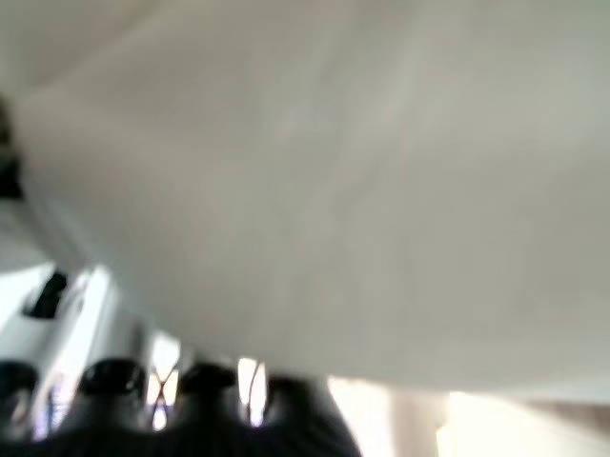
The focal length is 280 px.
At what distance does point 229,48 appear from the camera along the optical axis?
7.9 cm

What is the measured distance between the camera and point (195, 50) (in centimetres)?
7.7

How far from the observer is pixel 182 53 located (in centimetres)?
7.7

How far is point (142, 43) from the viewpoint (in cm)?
7.5

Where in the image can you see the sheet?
(334, 190)

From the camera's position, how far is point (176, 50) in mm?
77

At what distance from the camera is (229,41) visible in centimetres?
7.9

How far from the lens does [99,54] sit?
0.073 meters

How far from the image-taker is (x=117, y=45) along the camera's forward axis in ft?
0.244
